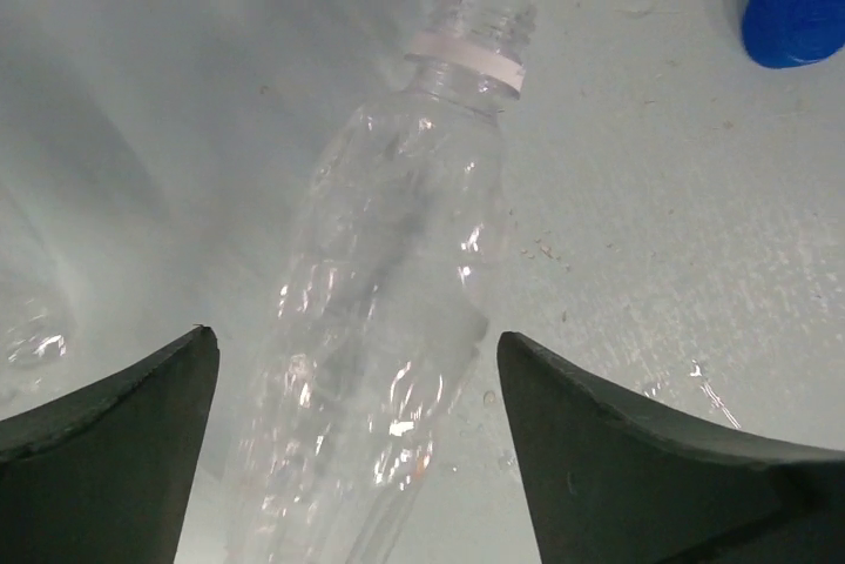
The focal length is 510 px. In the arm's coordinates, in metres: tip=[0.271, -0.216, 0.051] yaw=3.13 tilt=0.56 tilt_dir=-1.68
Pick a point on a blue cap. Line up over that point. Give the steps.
Blue cap: at (796, 29)
Going straight down, the gripper lands at: (349, 296)
Gap right in the image: about 0.140 m
Gap up in the image: about 0.089 m
Image right, in the arm's axes = (cos(yaw), sin(yaw)) = (cos(3.13), sin(3.13)) = (-1.000, 0.012)
Image up, in the arm's axes = (-sin(yaw), cos(yaw)) = (-0.012, -1.000)
Move = gap right * image right + gap up * image up = 0.140 * (-1.000, 0.012) + 0.089 * (-0.012, -1.000) = (-0.141, -0.087) m
New position = tip + move = (0.271, -0.216) + (-0.141, -0.087) = (0.130, -0.303) m
Distance to move = sqrt((-0.141)^2 + (-0.087)^2) = 0.166 m
Lined up to begin with (within 0.02 m)? 0.166 >= 0.02, so no
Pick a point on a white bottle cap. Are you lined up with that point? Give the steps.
White bottle cap: at (437, 46)
Going straight down, the gripper lands at: (349, 296)
Gap right in the image: about 0.029 m
Gap up in the image: about 0.085 m
Image right, in the arm's axes = (cos(yaw), sin(yaw)) = (cos(3.13), sin(3.13)) = (-1.000, 0.012)
Image up, in the arm's axes = (-sin(yaw), cos(yaw)) = (-0.012, -1.000)
Move = gap right * image right + gap up * image up = 0.029 * (-1.000, 0.012) + 0.085 * (-0.012, -1.000) = (-0.030, -0.085) m
New position = tip + move = (0.271, -0.216) + (-0.030, -0.085) = (0.241, -0.301) m
Distance to move = sqrt((-0.030)^2 + (-0.085)^2) = 0.090 m
Lined up (within 0.02 m)? 0.090 >= 0.02, so no
